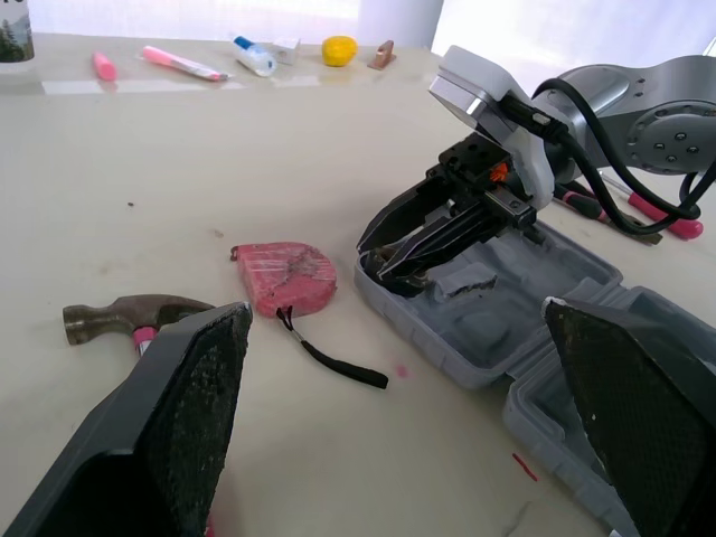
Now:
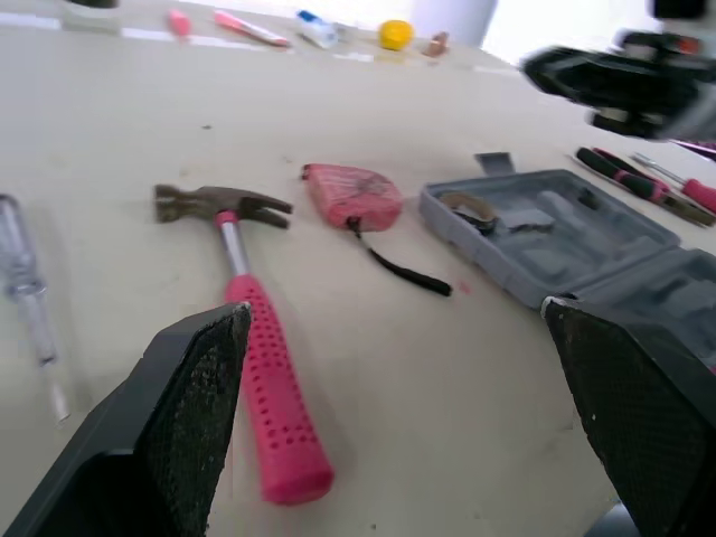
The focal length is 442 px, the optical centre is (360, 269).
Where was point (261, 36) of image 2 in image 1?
[193, 72]
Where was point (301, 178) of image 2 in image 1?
[230, 259]
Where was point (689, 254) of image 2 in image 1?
[630, 294]
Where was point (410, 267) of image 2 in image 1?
[343, 359]
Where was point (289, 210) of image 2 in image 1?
hidden
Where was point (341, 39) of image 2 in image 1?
[283, 62]
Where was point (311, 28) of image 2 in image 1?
[248, 56]
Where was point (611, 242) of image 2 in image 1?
[554, 287]
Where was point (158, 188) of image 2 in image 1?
[67, 312]
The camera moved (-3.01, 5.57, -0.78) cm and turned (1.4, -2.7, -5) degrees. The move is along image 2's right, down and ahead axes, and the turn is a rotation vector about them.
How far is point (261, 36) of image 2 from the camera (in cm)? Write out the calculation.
Same point in image 1: (193, 72)
Lens distortion: small
Corrected for the turn = (193, 72) rotated by (-1.4, 2.7, 5) degrees = (235, 75)
Disparity in y = 75 - 36 = 39 px
Pixels from centre = 75 - 269 = -194 px
Depth = (focal length × move down - pixels from centre × move ahead) / disparity = (442 × 5.57 - (-194) × (-0.78)) / 39 = (2461.94 - 151.32) / 39 = 2310.62 / 39 = 59.2 cm
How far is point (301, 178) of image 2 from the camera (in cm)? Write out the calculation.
Same point in image 1: (230, 259)
Lens distortion: small
Corrected for the turn = (230, 259) rotated by (-1.4, 2.7, 5) degrees = (253, 260)
Disparity in y = 260 - 178 = 82 px
Pixels from centre = 260 - 269 = -9 px
Depth = (focal length × move down - pixels from centre × move ahead) / disparity = (442 × 5.57 - (-9) × (-0.78)) / 82 = (2461.94 - 7.02) / 82 = 2454.92 / 82 = 29.9 cm
